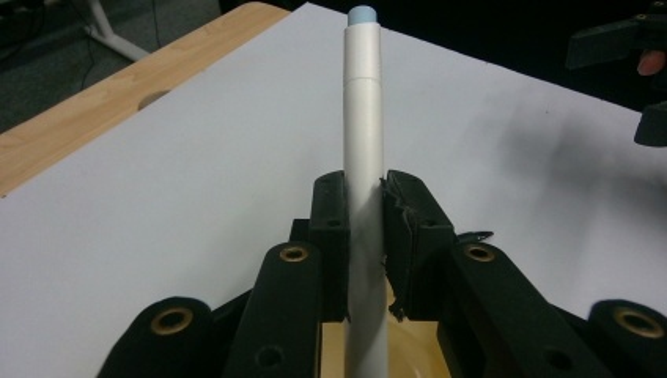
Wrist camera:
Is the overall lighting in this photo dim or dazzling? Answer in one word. Dim
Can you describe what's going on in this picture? A black gripper holds a slim white pen-like object upright between its two jaws, above a table with a pale covering. A wooden edge shows at the left, and part of another dark mechanical piece is visible at the upper right.
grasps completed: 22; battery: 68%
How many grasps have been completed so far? So far, 22 grasps have been completed.
I'd like the distance from the camera to the pen at 362,118. 90 mm
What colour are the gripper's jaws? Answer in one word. Black
how far apart the pen at 362,118 and the surface at 409,112 260 mm
